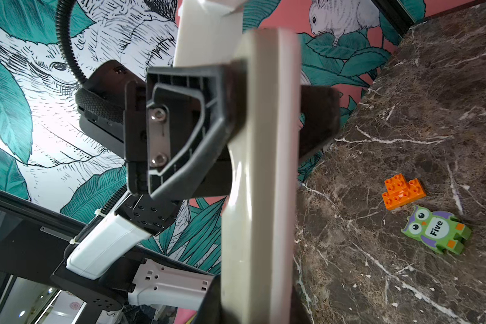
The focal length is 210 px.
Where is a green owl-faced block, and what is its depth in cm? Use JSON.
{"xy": [438, 229], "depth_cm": 29.7}
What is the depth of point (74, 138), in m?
0.563
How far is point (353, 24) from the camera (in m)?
0.610
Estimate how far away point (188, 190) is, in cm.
10.3
